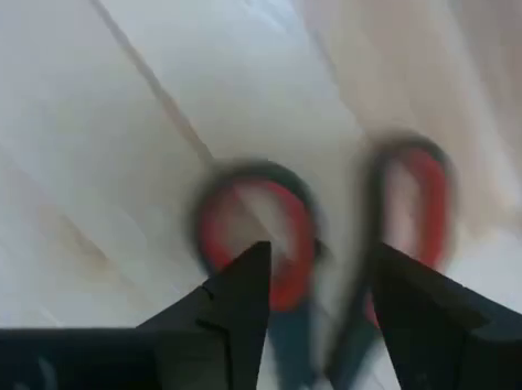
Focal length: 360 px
Prompt: How far would the fingers have to move in a straight line to touch the red-handled scissors @ (258, 231)? Answer in centimeters.
Response: 2.2 cm

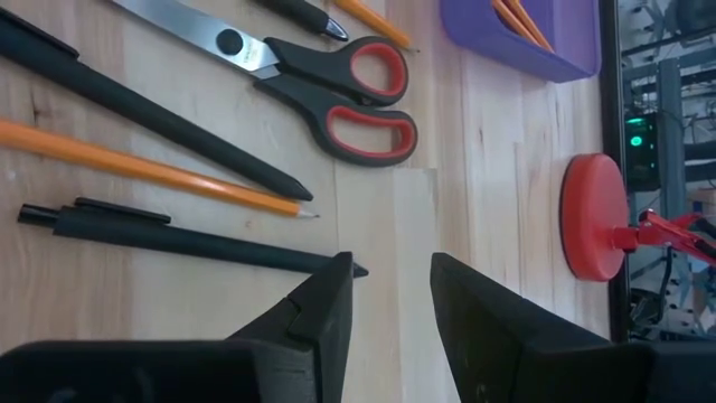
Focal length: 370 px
Prompt: How far would the fingers have to move in a straight line to touch the black pen @ (179, 242)? Answer in centimeters.
Response: 8.6 cm

